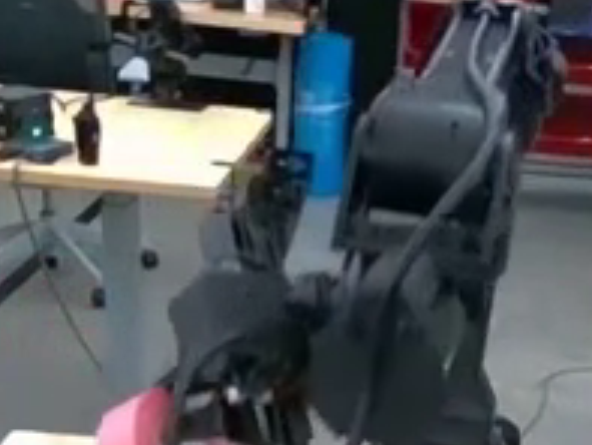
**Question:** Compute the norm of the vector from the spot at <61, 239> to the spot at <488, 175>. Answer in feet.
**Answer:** 11.2

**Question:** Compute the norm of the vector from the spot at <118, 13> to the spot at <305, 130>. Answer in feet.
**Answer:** 3.3

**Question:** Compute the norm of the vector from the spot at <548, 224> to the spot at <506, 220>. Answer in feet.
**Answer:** 13.9

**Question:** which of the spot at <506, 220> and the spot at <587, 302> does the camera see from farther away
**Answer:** spot at <587, 302>

